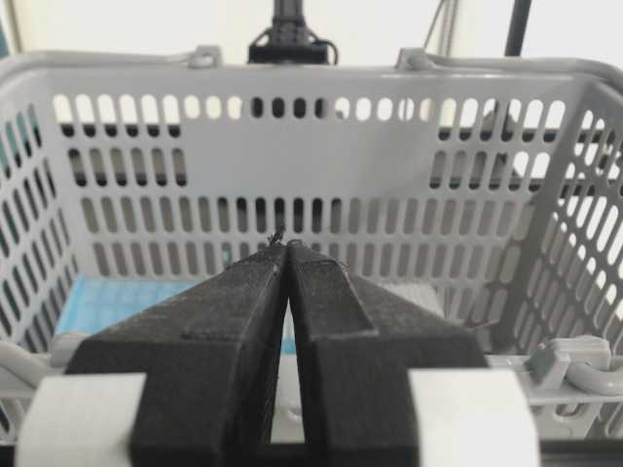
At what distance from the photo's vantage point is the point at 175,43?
105.4cm

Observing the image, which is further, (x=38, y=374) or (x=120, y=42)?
(x=120, y=42)

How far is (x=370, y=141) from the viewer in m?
0.462

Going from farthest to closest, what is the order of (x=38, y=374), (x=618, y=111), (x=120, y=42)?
(x=120, y=42) → (x=618, y=111) → (x=38, y=374)

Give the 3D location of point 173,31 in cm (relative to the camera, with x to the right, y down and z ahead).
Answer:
(-21.3, -33.5, 104.5)

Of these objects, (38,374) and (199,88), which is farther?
(199,88)

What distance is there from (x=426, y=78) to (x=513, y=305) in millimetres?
221

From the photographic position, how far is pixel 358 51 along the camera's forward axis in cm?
106.8

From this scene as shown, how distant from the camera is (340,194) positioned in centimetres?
48.4

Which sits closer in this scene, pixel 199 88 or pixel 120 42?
pixel 199 88

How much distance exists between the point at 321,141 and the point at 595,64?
0.200 meters

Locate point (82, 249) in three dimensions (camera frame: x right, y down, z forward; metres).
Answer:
(-0.171, 0.016, 0.486)

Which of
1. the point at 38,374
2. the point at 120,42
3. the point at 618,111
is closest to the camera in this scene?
the point at 38,374

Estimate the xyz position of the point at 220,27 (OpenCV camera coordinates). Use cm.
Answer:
(-13.4, -34.0, 104.3)

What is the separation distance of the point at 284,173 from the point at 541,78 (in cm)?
19.6

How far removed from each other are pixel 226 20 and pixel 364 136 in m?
0.665

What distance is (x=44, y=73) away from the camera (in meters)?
0.420

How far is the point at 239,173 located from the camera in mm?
472

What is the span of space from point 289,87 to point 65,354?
27.8cm

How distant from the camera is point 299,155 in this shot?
466mm

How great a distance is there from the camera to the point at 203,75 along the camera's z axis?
42.0 cm

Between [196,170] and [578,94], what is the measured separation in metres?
0.284

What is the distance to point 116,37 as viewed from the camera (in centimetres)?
105.0
